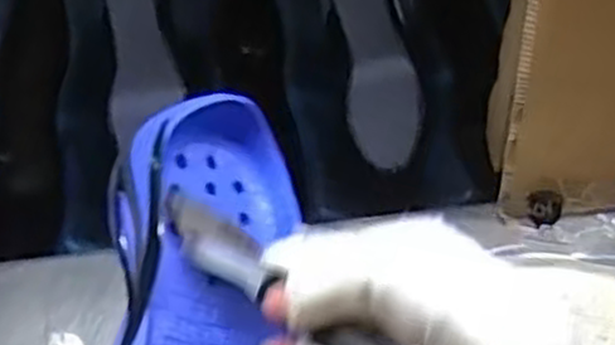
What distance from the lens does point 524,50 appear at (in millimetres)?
523

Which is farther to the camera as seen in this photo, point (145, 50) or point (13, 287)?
point (145, 50)

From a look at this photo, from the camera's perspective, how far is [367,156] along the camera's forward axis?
2.472 ft

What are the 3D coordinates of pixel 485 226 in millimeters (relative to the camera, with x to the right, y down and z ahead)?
(126, 38, 642)

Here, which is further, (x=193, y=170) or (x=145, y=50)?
(x=145, y=50)

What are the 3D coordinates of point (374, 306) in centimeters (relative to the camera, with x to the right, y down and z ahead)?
(2.0, 4.1, 27.6)

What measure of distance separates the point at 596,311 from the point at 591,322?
0.01m

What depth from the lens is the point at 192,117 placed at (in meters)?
0.36

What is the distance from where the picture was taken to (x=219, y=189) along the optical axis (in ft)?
1.23

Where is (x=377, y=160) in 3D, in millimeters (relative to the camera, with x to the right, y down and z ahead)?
(58, -10, 753)

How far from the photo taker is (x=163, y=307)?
326mm

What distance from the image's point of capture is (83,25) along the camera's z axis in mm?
814

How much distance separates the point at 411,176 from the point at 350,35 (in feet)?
0.42

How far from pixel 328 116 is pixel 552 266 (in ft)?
0.82

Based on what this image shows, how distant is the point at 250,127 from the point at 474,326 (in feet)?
0.49

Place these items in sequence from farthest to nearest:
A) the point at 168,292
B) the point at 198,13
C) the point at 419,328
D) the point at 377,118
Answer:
the point at 198,13 > the point at 377,118 > the point at 168,292 > the point at 419,328

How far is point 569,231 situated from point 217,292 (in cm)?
36.3

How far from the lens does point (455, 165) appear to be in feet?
2.42

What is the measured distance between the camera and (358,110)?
0.75m

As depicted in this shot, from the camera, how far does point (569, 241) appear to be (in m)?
0.63

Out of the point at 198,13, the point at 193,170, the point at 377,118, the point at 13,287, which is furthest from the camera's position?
the point at 198,13

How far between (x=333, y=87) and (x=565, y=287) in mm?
277

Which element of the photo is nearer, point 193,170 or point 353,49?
point 193,170
